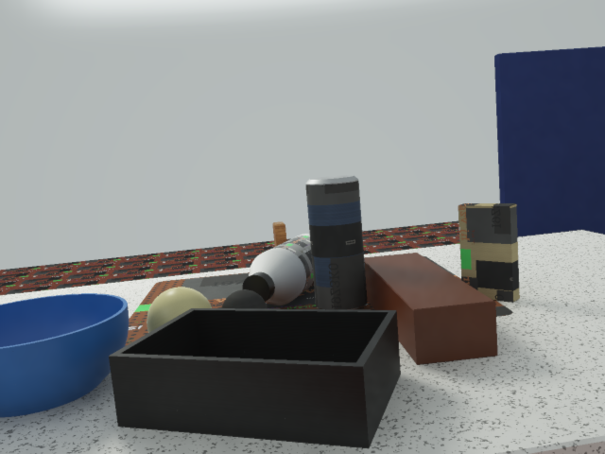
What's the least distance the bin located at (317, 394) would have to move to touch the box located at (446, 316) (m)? 0.02 m
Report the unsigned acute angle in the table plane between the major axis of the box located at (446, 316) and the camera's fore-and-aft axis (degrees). 4 degrees
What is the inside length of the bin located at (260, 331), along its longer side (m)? 0.15 m
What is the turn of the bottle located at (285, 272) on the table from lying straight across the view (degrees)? 69 degrees
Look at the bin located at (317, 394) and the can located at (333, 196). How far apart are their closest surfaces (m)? 0.14 m
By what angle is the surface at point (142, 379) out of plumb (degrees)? 0 degrees
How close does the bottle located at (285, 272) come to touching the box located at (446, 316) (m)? 0.05 m
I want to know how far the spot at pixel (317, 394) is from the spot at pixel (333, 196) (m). 0.27 m
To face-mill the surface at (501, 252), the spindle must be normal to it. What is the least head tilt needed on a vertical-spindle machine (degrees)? 90 degrees
